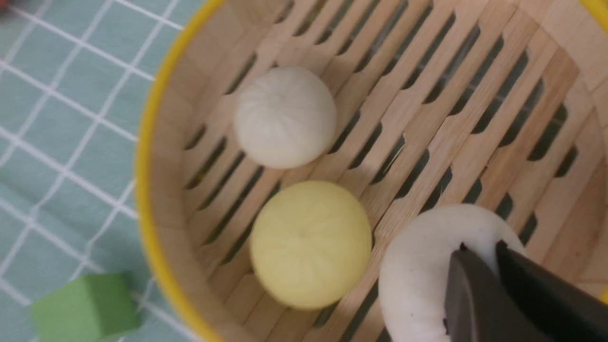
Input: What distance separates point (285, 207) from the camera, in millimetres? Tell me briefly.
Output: Estimated at 218mm.
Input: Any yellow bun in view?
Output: yes
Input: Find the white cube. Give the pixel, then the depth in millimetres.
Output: I don't see any white cube in this image.
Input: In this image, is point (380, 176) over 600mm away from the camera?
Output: no
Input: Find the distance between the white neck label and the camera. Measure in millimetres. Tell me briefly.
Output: I'd need a view that shows the white neck label, and this one doesn't.
